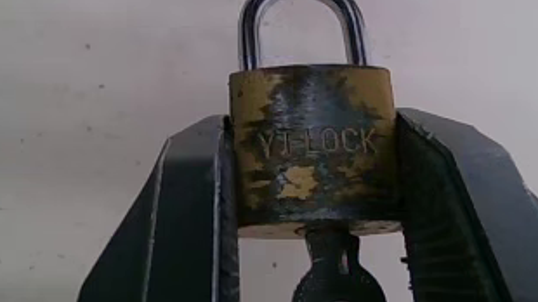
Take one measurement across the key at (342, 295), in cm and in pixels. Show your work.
True size ≈ 1.2 cm
Endpoints: (294, 295), (384, 295)
Size in pixels = 384 − 294 = 90 px
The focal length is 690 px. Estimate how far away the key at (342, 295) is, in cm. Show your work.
Depth = focal length × true size / size in pixels = 690 × 1.2 / 90 = 9.2 cm
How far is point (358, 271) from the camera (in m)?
0.092
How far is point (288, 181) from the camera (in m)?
0.091
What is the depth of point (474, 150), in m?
0.080
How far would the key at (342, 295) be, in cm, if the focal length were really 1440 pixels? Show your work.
Depth = focal length × true size / size in pixels = 1440 × 1.2 / 90 = 19.2 cm
